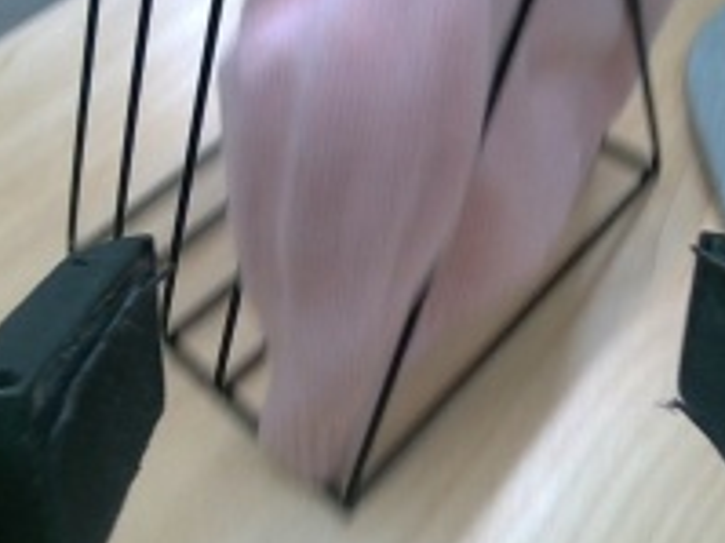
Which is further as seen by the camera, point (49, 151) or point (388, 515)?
point (49, 151)

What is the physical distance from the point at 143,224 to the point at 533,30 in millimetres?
200

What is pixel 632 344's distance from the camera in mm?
285

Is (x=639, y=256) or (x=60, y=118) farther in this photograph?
(x=60, y=118)

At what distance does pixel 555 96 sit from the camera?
21.3 centimetres

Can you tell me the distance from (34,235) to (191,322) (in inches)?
3.51

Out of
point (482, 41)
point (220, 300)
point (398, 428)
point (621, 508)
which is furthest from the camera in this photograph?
point (220, 300)

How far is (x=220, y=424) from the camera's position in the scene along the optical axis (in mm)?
275

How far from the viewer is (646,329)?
0.29 m

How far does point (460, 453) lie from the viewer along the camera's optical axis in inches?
10.42

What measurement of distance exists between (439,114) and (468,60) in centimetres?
1.1

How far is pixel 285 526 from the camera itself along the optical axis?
0.25 metres

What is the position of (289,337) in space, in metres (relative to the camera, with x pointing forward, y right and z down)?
(0.204, -0.019, 0.017)

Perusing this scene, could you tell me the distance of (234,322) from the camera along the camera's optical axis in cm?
30.0

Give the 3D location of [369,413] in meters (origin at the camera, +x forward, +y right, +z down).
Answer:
(0.230, 0.002, 0.041)

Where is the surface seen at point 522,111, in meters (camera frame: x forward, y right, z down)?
(0.204, 0.041, -0.042)

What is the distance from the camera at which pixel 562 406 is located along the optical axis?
0.27m

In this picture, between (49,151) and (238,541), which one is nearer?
(238,541)

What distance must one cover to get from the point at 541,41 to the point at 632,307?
0.13 m

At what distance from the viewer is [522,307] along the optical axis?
296 mm

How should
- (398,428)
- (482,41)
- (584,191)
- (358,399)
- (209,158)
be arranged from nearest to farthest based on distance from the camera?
(482,41)
(358,399)
(398,428)
(584,191)
(209,158)

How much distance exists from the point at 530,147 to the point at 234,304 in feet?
0.40

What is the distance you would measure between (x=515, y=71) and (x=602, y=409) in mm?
131
